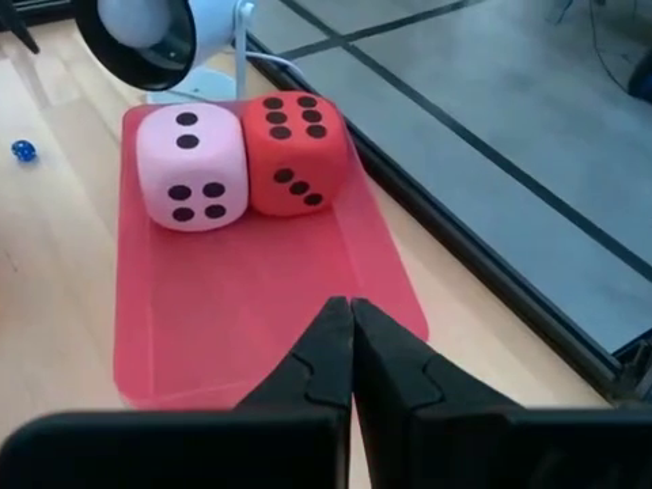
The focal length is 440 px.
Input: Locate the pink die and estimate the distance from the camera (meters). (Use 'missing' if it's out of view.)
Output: (192, 166), 0.318m
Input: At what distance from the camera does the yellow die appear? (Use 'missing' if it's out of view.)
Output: missing
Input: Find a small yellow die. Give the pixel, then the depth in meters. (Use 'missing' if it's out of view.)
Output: missing
